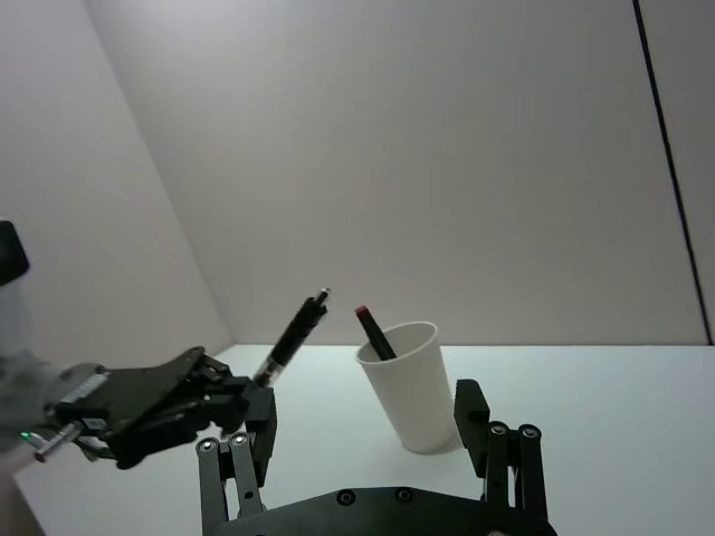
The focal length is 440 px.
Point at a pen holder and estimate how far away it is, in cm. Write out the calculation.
Pixel: (410, 384)
Endpoints: (389, 328), (449, 441)
Span in the image = √((449 − 389)² + (441 − 328)²) = 128 px
True span ≈ 13.1 cm
Depth = focal length × true span ÷ span in the image = 440 × 13.1 ÷ 128 = 45.0 cm
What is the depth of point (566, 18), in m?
0.41
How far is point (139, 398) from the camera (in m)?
0.28
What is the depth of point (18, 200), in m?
0.80
